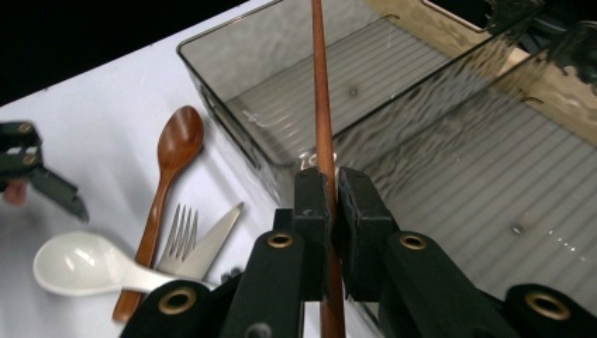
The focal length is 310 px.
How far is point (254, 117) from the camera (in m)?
0.299
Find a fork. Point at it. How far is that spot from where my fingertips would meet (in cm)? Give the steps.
Where the fingertips would meet: pixel (322, 186), depth ≈ 11.2 cm
Fork: pixel (180, 242), depth ≈ 23.0 cm
Ahead = object depth − fingertip depth = 23.0 − 11.2 = 11.8 cm
Right of the fingertips ≈ -9.7 cm
Down from the fingertips ≈ 4.9 cm
Straight-line distance = √(ahead² + right² + down²) = √(11.8² + (-9.7)² + 4.9²) = 16.0 cm
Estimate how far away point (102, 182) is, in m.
0.273
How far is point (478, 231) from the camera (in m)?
0.222
